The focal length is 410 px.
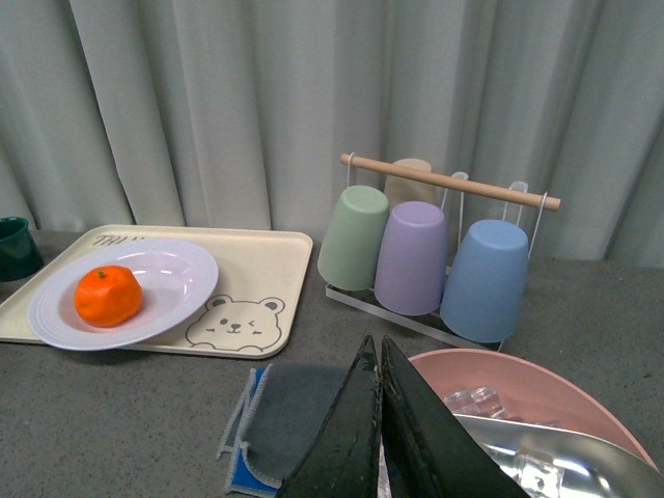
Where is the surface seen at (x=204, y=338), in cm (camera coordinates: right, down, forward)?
(-15.1, 10.1, 49.0)

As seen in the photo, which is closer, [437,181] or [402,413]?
[402,413]

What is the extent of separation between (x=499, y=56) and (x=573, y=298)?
0.34 m

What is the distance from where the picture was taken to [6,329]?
504 millimetres

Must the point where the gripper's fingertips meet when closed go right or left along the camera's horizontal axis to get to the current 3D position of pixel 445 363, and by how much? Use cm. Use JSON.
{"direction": "right", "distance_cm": 8.6}

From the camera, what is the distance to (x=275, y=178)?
0.64 m

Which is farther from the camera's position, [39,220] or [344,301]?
[39,220]

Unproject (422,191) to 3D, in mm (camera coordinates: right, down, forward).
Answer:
(111, -77, 506)

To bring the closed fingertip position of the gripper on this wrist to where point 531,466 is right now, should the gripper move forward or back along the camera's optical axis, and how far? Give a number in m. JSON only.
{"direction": "forward", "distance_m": 0.171}

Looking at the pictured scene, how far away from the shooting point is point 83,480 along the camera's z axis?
0.35 meters

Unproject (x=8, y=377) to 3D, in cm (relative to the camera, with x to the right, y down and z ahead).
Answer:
(-35.2, 13.4, 44.5)

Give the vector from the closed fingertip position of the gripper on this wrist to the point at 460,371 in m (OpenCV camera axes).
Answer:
(0.099, 0.076, 0.244)

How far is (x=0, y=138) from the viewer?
63.9cm

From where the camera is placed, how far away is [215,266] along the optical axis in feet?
1.83

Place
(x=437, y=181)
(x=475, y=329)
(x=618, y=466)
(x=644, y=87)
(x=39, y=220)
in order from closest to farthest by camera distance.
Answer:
(x=618, y=466) < (x=475, y=329) < (x=437, y=181) < (x=644, y=87) < (x=39, y=220)

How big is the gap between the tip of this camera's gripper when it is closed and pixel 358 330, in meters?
0.41

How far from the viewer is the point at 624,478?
0.824 ft

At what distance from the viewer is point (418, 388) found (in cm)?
8.0

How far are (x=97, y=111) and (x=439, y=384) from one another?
586 mm

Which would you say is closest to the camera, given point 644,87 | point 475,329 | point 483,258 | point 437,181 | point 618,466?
point 618,466

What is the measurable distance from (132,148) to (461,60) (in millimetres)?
468

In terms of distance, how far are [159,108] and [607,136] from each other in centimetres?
63.1

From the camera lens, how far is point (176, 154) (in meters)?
0.64

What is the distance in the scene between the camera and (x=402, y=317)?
500mm

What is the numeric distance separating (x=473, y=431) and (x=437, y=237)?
0.595ft

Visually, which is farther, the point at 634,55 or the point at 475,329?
the point at 634,55

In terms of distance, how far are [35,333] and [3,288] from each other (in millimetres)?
203
